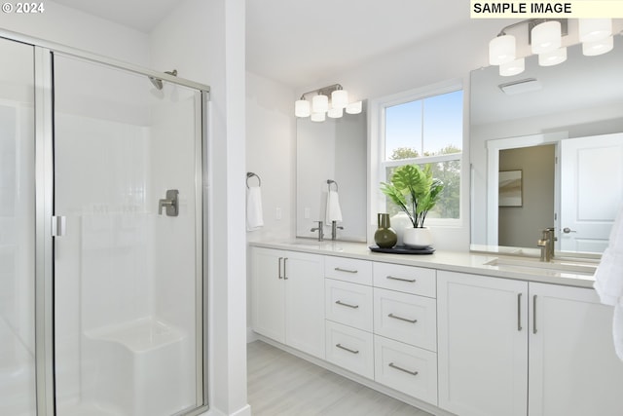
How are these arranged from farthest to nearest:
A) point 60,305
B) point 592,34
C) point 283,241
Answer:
point 283,241
point 592,34
point 60,305

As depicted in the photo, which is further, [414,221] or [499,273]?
[414,221]

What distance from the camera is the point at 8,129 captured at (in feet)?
4.58

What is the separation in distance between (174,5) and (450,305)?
8.18 feet

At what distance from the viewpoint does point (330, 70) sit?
3041 millimetres

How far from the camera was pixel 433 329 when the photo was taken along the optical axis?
1849mm

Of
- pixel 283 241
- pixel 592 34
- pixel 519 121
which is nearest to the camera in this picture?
pixel 592 34

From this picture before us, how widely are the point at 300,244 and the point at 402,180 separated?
44.5 inches

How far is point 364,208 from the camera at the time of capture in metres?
2.88

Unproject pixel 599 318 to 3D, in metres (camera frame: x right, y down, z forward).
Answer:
(1.20, 0.46, 1.38)

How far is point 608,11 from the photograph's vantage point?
1.74 metres

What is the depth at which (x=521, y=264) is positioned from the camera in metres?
1.95

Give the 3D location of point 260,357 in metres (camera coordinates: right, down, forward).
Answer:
(-0.42, 1.21, 2.68)

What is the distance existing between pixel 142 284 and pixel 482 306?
5.78 feet

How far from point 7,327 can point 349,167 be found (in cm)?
246

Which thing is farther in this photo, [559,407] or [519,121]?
[519,121]

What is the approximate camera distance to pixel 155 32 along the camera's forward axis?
7.98 feet

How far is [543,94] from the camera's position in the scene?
201cm

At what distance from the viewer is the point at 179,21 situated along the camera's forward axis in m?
2.14

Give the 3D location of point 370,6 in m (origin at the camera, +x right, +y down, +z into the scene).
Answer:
(0.37, -1.28, 2.09)

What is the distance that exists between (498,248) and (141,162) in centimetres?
221

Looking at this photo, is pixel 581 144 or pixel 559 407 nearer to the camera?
pixel 559 407

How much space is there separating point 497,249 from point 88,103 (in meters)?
2.47
